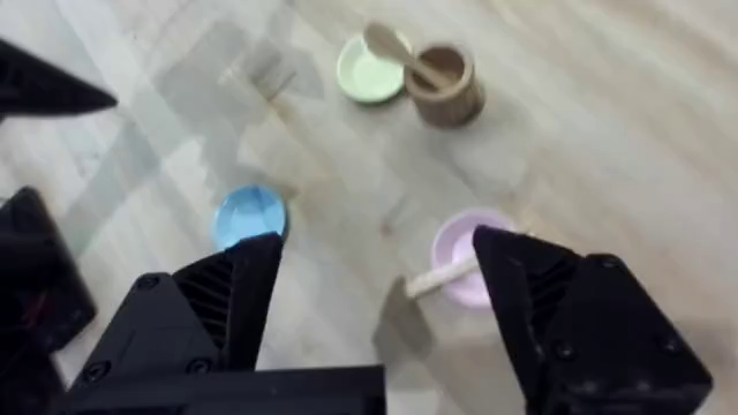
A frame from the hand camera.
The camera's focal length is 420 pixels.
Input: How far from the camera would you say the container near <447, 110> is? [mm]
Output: 356 mm.
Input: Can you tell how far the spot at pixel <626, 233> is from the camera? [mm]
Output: 331 mm.
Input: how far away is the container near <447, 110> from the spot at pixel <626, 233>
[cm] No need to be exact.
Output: 17 cm.
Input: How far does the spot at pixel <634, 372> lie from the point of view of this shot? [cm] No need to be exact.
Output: 10 cm.
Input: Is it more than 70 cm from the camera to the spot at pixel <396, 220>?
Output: No.
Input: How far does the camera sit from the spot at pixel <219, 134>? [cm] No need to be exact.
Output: 46 cm.
